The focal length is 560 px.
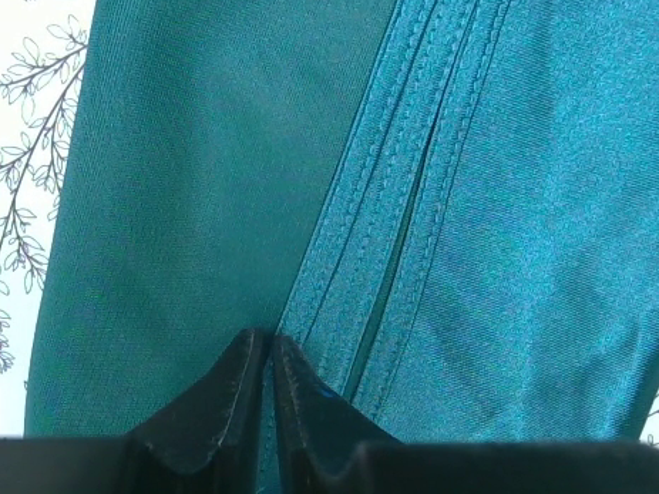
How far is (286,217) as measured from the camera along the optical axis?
0.465ft

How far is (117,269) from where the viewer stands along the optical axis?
0.138 meters

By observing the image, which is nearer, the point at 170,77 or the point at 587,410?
the point at 170,77

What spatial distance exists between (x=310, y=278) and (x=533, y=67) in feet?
0.242

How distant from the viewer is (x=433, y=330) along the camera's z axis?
0.150 m

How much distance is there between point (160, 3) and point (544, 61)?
3.63 inches

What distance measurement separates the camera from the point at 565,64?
0.465ft

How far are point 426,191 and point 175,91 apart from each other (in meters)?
0.066

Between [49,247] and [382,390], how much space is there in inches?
3.82

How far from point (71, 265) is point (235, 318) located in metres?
0.044

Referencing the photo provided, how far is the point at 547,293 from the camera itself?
0.150 m

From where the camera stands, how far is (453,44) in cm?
13.8

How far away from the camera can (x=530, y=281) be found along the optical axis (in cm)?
14.9

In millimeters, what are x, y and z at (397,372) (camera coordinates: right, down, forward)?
(18, 34, 151)

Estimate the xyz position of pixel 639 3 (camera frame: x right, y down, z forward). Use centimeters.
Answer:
(7.2, -5.6, 14.0)

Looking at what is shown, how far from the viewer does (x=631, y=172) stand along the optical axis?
147 mm

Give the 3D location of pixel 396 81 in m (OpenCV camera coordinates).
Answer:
(0.016, -0.039, 0.138)

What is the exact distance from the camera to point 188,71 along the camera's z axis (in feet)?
0.436

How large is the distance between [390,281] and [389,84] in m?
0.048
